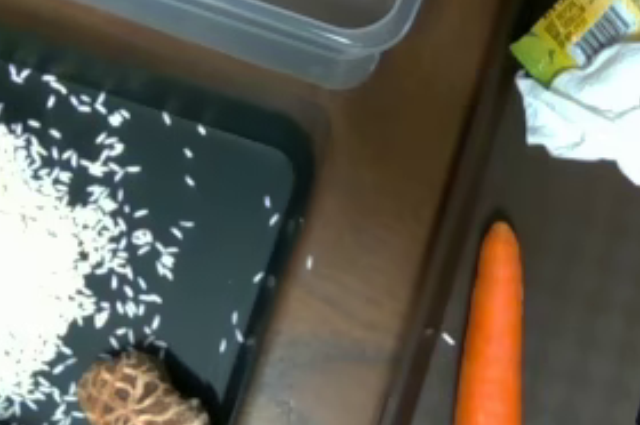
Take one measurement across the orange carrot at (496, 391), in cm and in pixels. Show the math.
Real span ≈ 2.6 cm
Edge pixels: (458, 391), (520, 391)
Span in pixels = 520 - 458 = 62 px
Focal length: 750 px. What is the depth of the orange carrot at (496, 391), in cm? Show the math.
Depth = focal length · real span / span in pixels = 750 · 2.6 / 62 = 31.5 cm
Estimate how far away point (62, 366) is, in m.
0.340
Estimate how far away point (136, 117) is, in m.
0.364
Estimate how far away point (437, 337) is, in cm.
33.8
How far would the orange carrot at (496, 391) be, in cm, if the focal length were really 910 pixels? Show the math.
Depth = focal length · real span / span in pixels = 910 · 2.6 / 62 = 38.2 cm
